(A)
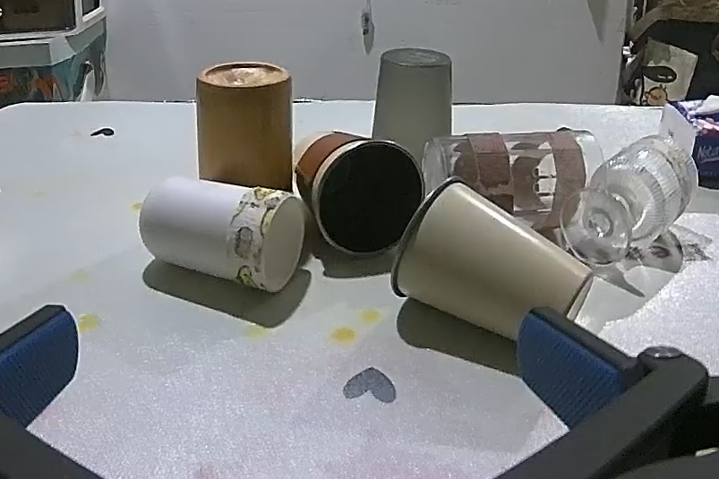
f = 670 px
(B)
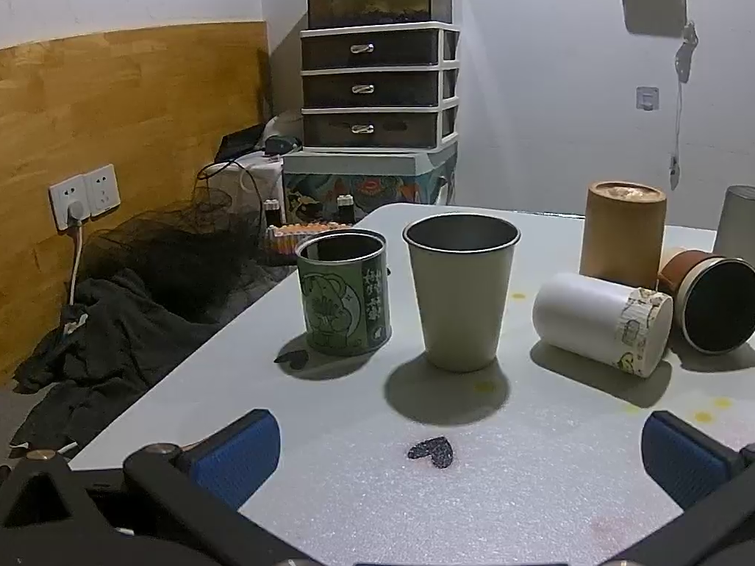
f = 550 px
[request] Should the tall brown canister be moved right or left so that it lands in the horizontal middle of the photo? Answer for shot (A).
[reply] right
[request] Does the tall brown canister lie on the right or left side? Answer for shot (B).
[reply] right
